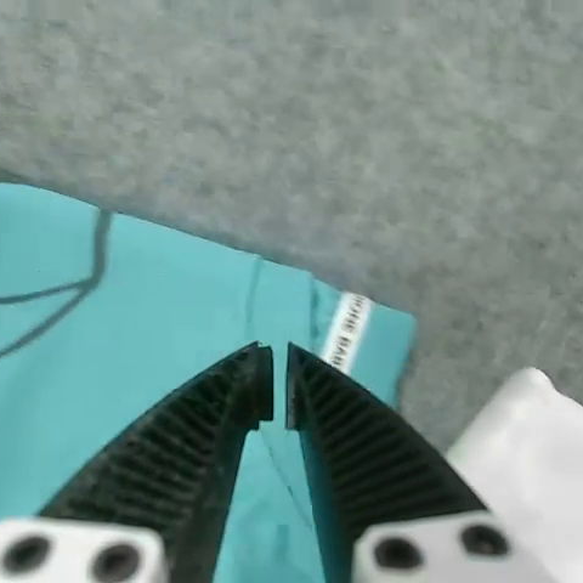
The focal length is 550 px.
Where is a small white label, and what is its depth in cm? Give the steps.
Location: (351, 318)
Opposite edges: (330, 326), (361, 337)
Span in pixels = √((361 − 330)² + (337 − 326)²) = 33 px
Physical span ≈ 1.2 cm
Depth = focal length × physical span ÷ span in pixels = 550 × 1.2 ÷ 33 = 20.0 cm
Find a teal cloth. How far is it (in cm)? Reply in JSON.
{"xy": [71, 310], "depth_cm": 18.8}
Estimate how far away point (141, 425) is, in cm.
10.2
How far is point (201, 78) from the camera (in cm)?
18.7
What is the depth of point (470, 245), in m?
0.200
